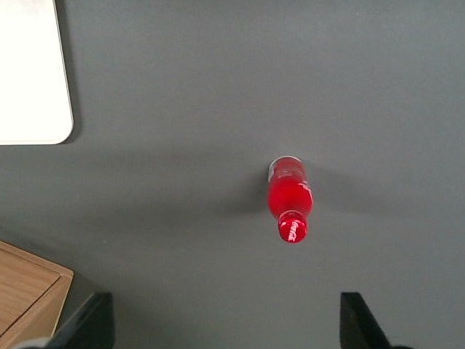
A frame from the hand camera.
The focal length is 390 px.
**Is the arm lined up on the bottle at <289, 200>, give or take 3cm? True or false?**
False.

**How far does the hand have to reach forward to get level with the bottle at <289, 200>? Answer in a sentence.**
Only counting the approach direction, the bottle at <289, 200> is forward of the fingertip plane by 0.262m.

